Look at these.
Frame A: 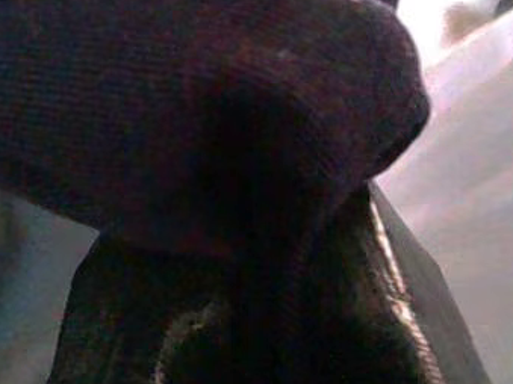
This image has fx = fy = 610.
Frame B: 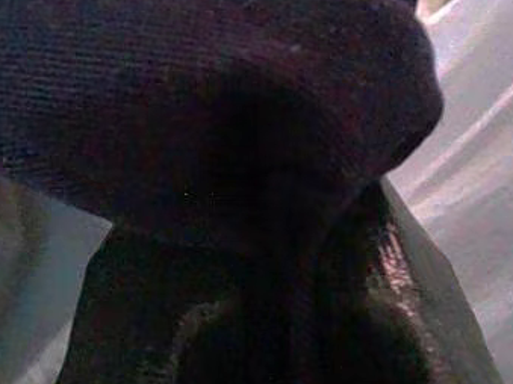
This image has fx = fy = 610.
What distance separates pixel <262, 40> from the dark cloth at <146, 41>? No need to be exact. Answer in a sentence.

That's roughly 1 cm.

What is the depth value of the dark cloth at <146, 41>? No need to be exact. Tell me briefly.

Somewhere near 6 cm.

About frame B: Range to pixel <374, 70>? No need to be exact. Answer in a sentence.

I'd estimate 6 cm.

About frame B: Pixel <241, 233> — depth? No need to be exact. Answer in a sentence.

I'd say 6 cm.

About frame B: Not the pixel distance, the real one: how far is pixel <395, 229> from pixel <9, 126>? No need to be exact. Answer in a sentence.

My estimate is 4 cm.

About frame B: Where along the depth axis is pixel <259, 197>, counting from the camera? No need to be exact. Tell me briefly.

Somewhere near 6 cm.

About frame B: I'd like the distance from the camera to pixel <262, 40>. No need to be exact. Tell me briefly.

6 cm.

